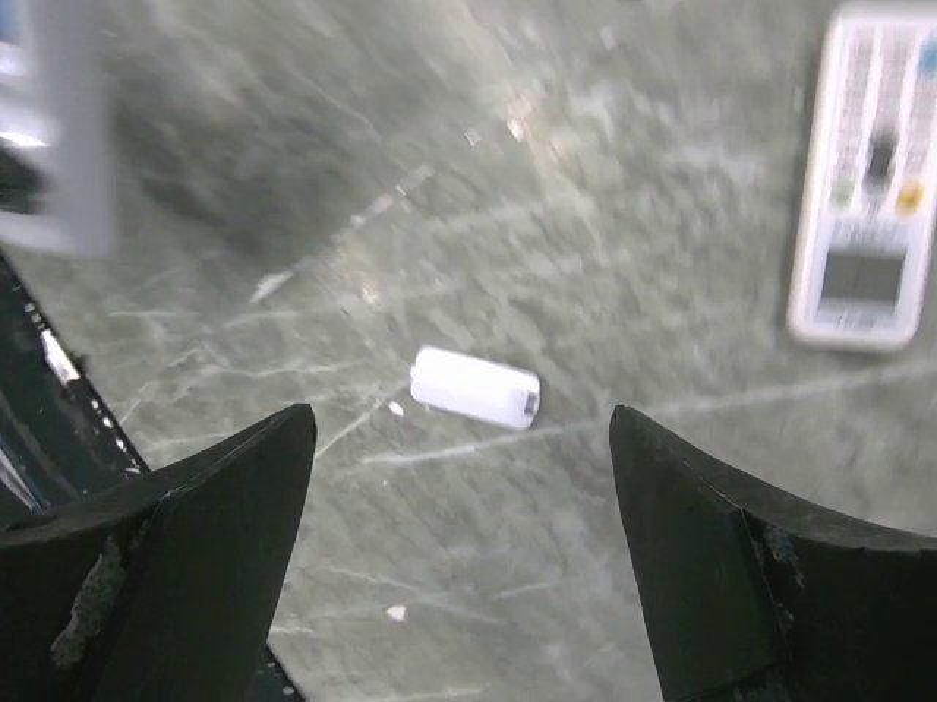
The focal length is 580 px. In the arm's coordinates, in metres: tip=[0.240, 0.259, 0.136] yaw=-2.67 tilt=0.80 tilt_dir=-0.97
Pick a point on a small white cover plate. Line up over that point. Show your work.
Small white cover plate: pixel (476, 386)
Where the gripper would land: (507, 366)
Error right in the picture ≈ -0.014 m
Error up in the picture ≈ -0.010 m
Picture right, in the arm's axes = (cos(yaw), sin(yaw)) = (cos(-2.67), sin(-2.67)) = (-0.891, -0.454)
Picture up, in the arm's axes = (-sin(yaw), cos(yaw)) = (0.454, -0.891)
Move = error right * picture right + error up * picture up = -0.014 * (-0.891, -0.454) + (-0.010) * (0.454, -0.891) = (0.008, 0.015) m
Goal = tip + move = (0.240, 0.259) + (0.008, 0.015) = (0.248, 0.274) m
Length of the move = sqrt(0.008^2 + 0.015^2) = 0.017 m
Lined up to begin with (within 0.02 m)? 0.017 < 0.02, so yes
